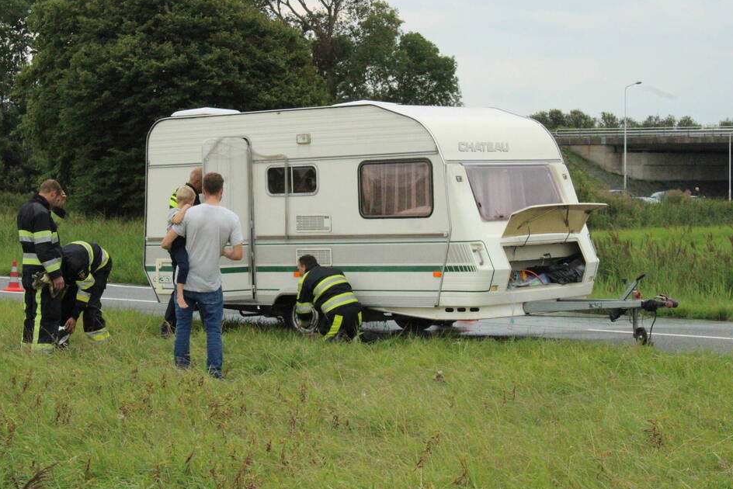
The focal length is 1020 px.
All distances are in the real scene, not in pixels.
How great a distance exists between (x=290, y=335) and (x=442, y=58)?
61.4 m

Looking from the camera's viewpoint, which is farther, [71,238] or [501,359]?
[71,238]

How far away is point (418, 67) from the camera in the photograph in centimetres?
7042

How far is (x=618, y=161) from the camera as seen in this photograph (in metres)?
73.4

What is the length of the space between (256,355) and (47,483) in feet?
13.3

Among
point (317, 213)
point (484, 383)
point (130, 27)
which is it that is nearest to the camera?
point (484, 383)

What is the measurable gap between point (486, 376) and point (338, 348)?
2.15 m

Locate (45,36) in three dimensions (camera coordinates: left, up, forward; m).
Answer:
(12.32, 7.97, 39.24)

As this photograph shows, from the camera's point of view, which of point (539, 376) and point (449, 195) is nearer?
point (539, 376)

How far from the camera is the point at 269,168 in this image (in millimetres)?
12462

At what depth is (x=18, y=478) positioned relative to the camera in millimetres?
6289

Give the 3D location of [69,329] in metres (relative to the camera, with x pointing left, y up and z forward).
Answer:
(3.11, -0.89, 10.69)

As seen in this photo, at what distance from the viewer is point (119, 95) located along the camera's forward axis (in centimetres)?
3634

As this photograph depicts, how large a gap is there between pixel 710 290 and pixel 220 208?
973 centimetres

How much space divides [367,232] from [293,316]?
4.96ft

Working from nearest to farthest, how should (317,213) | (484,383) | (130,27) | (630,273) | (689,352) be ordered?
(484,383), (689,352), (317,213), (630,273), (130,27)

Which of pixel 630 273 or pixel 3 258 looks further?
pixel 3 258

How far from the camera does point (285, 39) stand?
4174 centimetres

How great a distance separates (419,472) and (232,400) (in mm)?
2244

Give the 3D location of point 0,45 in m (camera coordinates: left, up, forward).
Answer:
(20.84, 11.33, 58.19)

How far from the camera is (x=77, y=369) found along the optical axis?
9254 millimetres

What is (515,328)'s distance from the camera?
44.5 feet

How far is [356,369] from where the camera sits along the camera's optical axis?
9.36 meters
